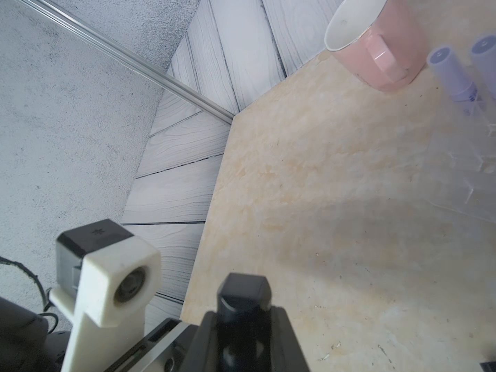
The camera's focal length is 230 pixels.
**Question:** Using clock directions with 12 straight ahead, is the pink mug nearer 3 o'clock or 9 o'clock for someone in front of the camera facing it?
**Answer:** 9 o'clock

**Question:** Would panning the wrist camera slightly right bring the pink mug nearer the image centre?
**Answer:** yes

